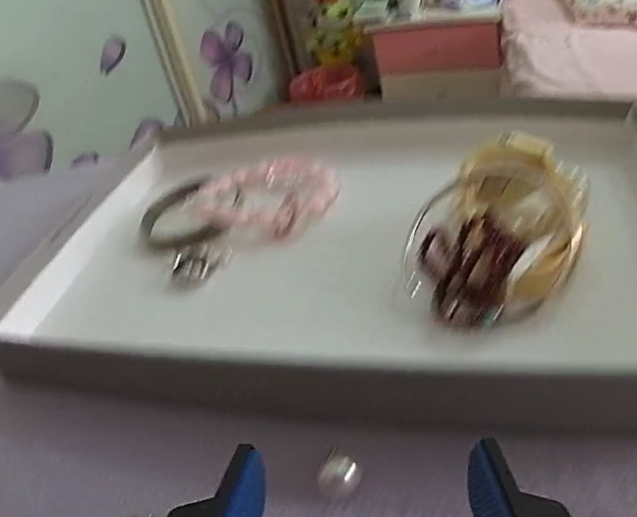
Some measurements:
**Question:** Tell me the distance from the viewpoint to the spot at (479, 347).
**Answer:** 0.195m

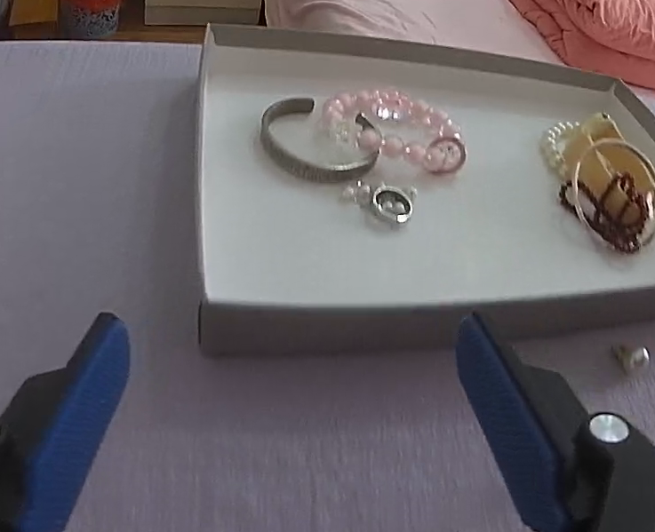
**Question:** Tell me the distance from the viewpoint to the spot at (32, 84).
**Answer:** 0.288m

